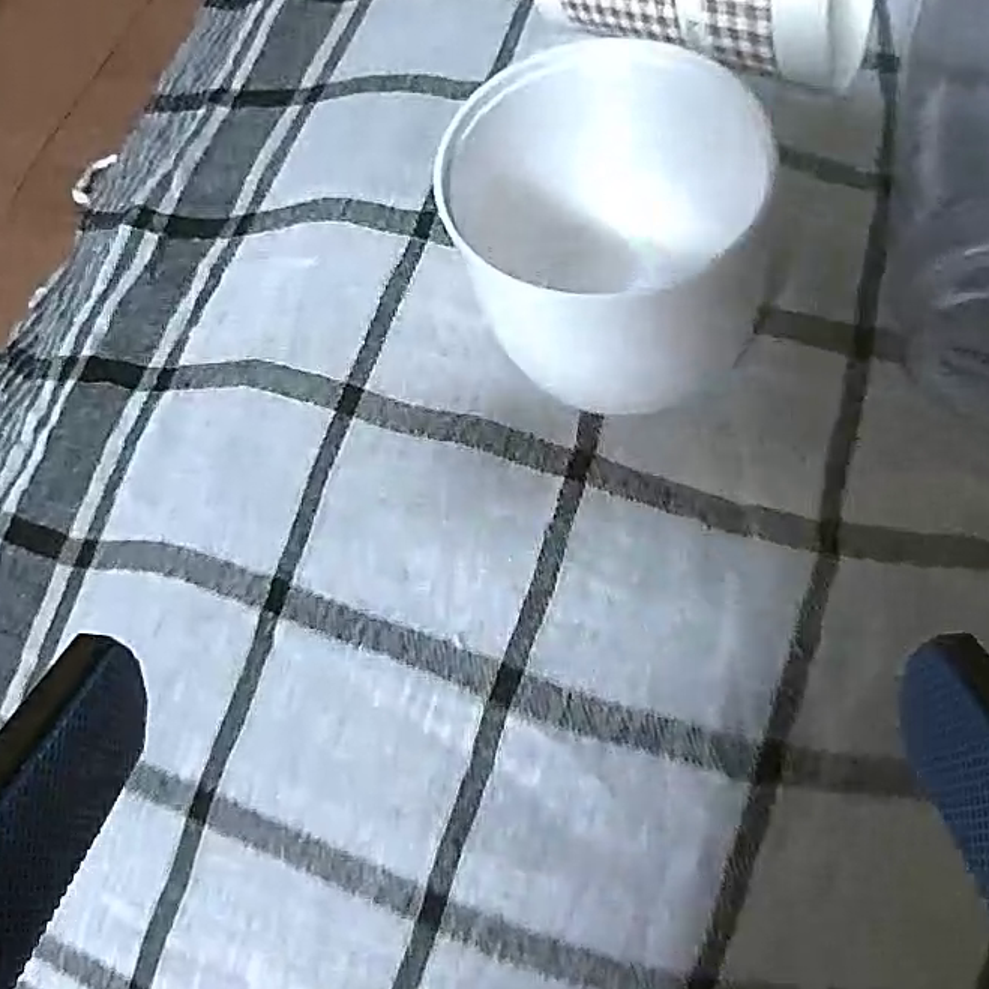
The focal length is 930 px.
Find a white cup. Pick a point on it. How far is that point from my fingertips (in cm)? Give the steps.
Where the fingertips would meet: at (517, 621), depth ≈ 13.1 cm
White cup: at (604, 183), depth ≈ 19.3 cm
Ahead = object depth − fingertip depth = 19.3 − 13.1 = 6.2 cm
Right of the fingertips ≈ 1.8 cm
Down from the fingertips ≈ -7.7 cm
Straight-line distance = √(ahead² + right² + down²) = √(6.2² + 1.8² + (-7.7)²) = 10.0 cm
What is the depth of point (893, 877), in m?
0.158
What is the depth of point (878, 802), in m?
0.167
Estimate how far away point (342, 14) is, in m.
0.305
